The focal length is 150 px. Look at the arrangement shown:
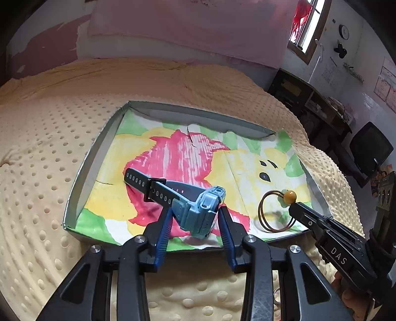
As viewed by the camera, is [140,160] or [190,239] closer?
[190,239]

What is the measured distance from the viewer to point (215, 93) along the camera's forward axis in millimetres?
545

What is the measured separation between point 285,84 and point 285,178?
98.6cm

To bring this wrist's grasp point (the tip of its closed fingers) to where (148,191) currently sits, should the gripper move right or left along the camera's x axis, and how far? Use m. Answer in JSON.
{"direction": "left", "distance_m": 0.043}

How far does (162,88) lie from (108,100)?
0.305 m

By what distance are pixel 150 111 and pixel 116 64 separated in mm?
671

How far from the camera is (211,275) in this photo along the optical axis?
0.365ft

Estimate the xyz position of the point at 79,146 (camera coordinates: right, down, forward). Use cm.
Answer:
(-16.2, -3.5, 16.5)

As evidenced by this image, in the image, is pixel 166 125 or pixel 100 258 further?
pixel 166 125

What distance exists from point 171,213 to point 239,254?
60 mm

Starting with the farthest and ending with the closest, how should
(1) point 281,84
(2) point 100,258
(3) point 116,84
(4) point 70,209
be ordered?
(1) point 281,84
(3) point 116,84
(4) point 70,209
(2) point 100,258

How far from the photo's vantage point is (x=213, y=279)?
10.8 cm

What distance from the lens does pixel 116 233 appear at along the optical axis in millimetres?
114

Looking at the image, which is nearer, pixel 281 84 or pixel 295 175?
pixel 295 175

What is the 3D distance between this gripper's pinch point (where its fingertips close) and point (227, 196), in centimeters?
6.8

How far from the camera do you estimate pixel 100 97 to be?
10.63 inches

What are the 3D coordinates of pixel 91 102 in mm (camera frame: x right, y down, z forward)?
(-223, -150, 246)

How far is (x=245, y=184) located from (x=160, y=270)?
0.157 m

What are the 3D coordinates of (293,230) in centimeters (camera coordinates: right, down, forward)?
(12.2, 7.3, 15.3)

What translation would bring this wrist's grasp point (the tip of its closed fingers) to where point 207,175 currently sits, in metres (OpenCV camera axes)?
(0.017, -0.030, 0.071)

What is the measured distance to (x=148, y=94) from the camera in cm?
44.7

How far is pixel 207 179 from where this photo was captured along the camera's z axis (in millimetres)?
197

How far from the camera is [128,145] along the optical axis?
0.657ft

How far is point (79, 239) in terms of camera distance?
0.307 feet

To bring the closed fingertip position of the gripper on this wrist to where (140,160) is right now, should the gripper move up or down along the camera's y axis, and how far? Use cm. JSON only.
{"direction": "up", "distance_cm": 5.0}

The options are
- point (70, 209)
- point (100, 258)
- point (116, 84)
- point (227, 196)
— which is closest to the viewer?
point (100, 258)

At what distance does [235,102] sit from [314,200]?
42.1 cm
